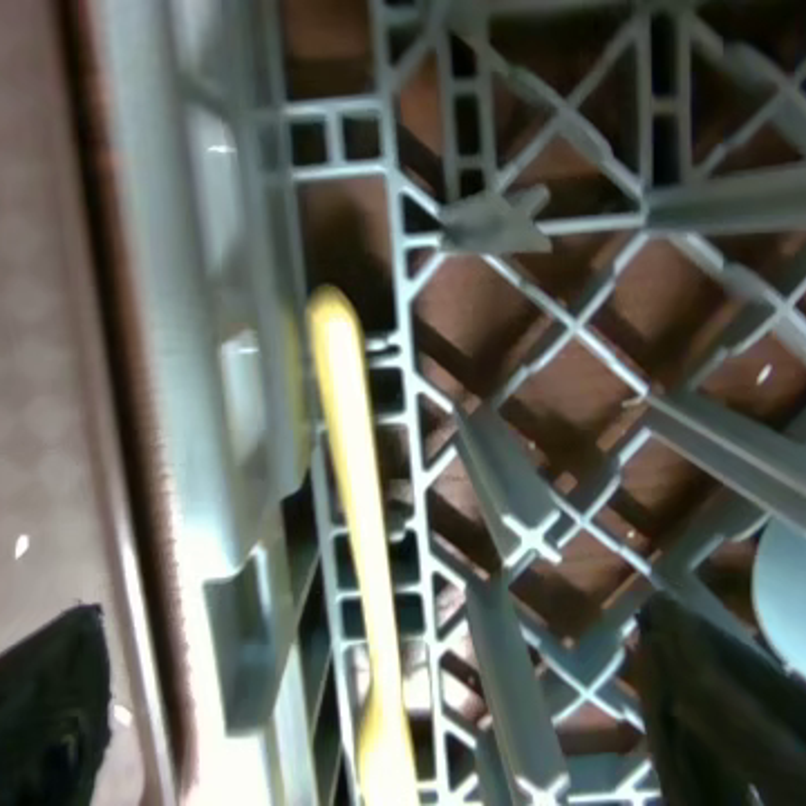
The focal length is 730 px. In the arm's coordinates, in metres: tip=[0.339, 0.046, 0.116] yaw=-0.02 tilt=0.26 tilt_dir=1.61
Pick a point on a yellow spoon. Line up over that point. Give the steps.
Yellow spoon: pixel (336, 343)
Spot straight below the gripper: (365, 469)
Offset right in the image ≈ -0.008 m
Offset up in the image ≈ 0.033 m
Image right, in the arm's axes = (cos(yaw), sin(yaw)) = (cos(-0.02), sin(-0.02)) = (1.000, -0.020)
Image up, in the arm's axes = (-sin(yaw), cos(yaw)) = (0.020, 1.000)
Move = offset right × image right + offset up × image up = -0.008 × (1.000, -0.020) + 0.033 × (0.020, 1.000) = (-0.007, 0.033) m
New position = tip + move = (0.339, 0.046) + (-0.007, 0.033) = (0.332, 0.079) m
Length of the move = √((-0.007)² + 0.033²) = 0.034 m
Lined up to begin with (within 0.02 m)? 0.034 ≥ 0.02, so no
